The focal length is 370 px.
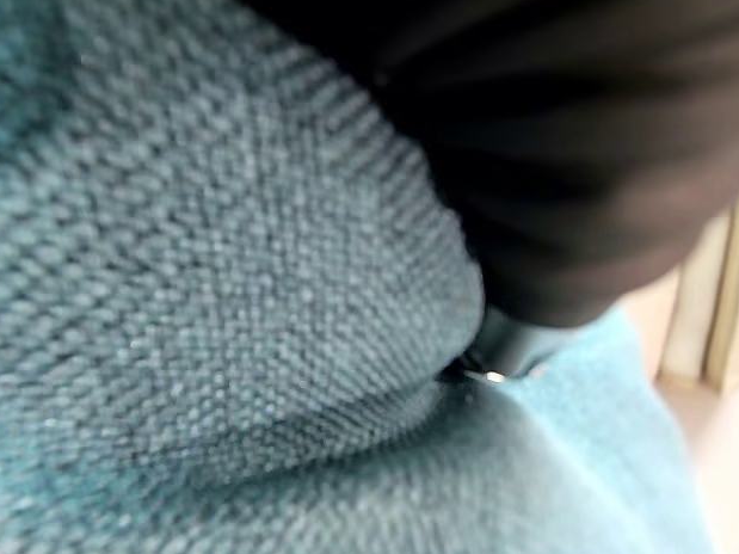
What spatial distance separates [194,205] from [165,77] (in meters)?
0.017

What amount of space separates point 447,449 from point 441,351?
0.067 ft

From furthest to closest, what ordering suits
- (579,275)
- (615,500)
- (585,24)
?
(615,500) > (579,275) > (585,24)

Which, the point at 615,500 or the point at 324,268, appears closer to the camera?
the point at 324,268

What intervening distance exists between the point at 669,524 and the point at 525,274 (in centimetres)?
10.9

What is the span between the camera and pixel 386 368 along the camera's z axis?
0.228 ft

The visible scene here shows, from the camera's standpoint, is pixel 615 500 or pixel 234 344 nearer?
pixel 234 344

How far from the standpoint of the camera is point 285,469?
6.4cm

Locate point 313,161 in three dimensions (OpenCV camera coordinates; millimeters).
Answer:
(-9, -18, 61)

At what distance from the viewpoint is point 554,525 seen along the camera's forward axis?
0.080 metres

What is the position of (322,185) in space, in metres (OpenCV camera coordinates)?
(-0.008, -0.015, 0.062)

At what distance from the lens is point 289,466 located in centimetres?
6.4

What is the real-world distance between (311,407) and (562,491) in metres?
0.066

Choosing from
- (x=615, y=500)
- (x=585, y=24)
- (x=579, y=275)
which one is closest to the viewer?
(x=585, y=24)

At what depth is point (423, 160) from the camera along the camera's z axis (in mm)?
68

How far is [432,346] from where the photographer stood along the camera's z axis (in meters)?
0.074

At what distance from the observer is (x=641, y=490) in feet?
0.368

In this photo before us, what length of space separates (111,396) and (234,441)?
0.019 metres

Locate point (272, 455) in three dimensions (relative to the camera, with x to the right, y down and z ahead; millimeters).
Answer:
(-17, 31, 63)

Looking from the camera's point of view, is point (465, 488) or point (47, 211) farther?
point (465, 488)

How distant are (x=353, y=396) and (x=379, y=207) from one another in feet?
0.114

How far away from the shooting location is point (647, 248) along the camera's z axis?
0.063 meters

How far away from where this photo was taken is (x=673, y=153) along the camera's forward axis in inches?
2.13
